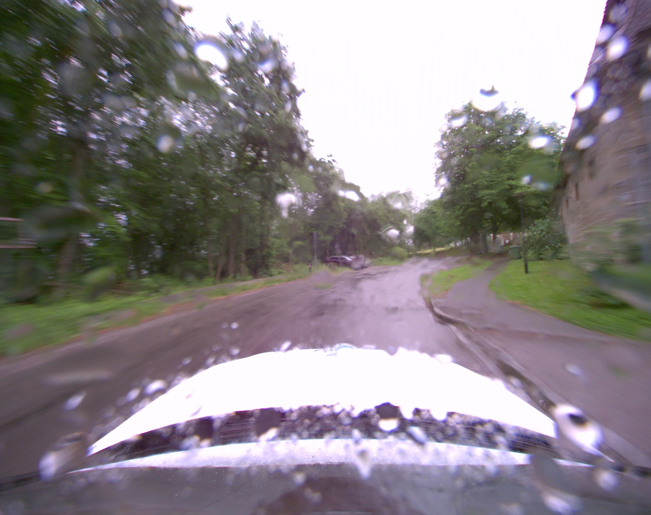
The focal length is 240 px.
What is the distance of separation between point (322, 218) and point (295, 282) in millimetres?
29934

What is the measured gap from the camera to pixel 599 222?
16.9 feet

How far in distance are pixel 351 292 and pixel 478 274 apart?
6.99 metres

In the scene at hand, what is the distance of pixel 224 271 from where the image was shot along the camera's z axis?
71.6 ft

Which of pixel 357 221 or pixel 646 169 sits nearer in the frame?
pixel 646 169

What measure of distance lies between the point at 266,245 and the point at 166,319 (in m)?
18.9

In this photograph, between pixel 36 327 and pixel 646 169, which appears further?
pixel 646 169

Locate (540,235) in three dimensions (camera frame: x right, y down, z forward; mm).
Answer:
(13207, -1255, 15307)

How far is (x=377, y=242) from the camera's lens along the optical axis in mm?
55264

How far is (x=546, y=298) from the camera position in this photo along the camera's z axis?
19.6ft

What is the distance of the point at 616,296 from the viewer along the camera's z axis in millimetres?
4560

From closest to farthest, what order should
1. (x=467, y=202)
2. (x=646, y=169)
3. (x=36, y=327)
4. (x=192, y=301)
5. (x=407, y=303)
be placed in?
(x=36, y=327), (x=646, y=169), (x=407, y=303), (x=192, y=301), (x=467, y=202)

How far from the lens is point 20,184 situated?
8717mm

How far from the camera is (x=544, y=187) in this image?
2321 cm

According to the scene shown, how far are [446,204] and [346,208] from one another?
25774 mm

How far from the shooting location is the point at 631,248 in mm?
4775

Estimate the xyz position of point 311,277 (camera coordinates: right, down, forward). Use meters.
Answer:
(-1.31, 1.51, 17.06)

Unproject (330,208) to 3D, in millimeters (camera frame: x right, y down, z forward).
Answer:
(144, -8758, 45879)

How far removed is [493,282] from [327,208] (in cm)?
3851

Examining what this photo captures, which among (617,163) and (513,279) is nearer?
(617,163)

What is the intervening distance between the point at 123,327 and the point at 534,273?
13.4 m

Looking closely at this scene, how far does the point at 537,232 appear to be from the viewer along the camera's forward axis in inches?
615

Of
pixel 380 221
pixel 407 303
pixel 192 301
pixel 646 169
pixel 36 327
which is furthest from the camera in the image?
pixel 380 221
